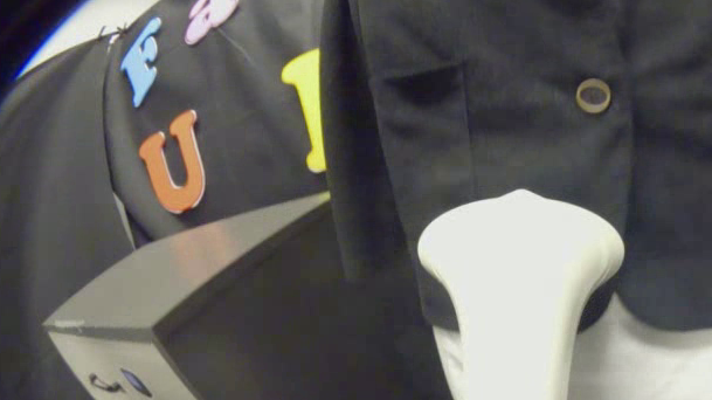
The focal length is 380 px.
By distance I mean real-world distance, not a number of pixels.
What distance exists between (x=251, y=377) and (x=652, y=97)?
39.1cm

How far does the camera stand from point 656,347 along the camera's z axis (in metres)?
0.195

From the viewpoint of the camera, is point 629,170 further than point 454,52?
No

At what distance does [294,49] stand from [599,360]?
0.868 m

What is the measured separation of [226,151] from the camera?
3.155 ft

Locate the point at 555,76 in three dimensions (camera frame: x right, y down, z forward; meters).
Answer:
(0.123, -0.106, 0.223)

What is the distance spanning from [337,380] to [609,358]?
11.68 inches

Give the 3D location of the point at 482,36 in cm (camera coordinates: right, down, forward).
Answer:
(7.5, -14.5, 24.9)

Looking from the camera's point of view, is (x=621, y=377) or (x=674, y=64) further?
(x=621, y=377)

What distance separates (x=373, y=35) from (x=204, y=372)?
1.072 ft

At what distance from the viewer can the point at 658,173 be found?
192 millimetres

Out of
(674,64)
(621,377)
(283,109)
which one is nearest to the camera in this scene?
(674,64)

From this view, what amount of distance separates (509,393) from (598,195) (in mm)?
185

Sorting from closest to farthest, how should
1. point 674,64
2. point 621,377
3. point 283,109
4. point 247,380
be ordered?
point 674,64 → point 621,377 → point 247,380 → point 283,109

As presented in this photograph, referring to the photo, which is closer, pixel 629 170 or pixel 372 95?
pixel 629 170

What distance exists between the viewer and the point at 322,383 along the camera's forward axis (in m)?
0.362

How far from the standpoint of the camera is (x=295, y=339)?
0.349 meters

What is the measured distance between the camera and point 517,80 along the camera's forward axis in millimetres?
239

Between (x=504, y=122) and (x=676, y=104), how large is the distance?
4.76 inches

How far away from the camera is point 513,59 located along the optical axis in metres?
0.238

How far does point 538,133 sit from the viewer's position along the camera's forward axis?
234mm

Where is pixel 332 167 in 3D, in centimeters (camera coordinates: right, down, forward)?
(-2.4, -3.6, 36.8)

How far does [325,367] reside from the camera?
377 millimetres
